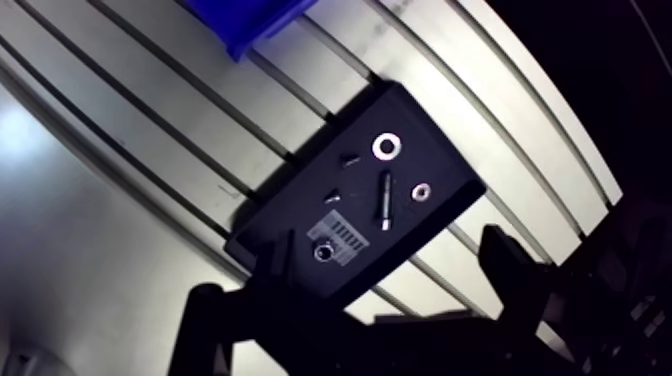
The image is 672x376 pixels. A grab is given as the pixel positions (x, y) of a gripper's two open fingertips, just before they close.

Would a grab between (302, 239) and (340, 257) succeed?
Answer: Yes

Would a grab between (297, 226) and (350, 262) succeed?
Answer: Yes

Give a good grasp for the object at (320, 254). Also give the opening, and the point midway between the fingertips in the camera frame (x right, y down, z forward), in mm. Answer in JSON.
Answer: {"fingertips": [[302, 246], [346, 245]], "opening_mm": 42, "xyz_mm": [3, 51, 360]}

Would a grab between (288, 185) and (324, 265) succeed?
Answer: No

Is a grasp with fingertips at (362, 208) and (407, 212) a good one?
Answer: Yes

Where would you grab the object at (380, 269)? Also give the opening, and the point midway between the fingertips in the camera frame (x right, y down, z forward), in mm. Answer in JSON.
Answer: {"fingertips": [[293, 153], [350, 208]], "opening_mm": 71, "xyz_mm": [1, -9, 336]}

